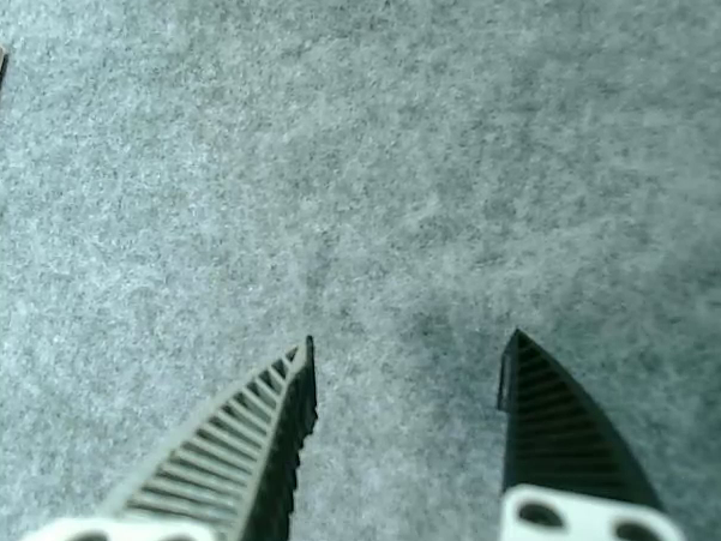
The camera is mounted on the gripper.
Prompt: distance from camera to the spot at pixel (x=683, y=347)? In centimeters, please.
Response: 12.3 cm.

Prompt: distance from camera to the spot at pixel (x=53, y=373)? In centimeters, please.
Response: 20.5 cm.

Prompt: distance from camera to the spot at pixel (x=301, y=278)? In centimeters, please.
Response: 16.6 cm.

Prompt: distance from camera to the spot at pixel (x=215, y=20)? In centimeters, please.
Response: 19.6 cm.

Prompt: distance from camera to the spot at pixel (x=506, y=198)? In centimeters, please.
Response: 14.4 cm.

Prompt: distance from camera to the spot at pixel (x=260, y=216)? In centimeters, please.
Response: 17.5 cm.

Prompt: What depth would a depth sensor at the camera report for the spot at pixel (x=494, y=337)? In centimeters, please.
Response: 14.0 cm.

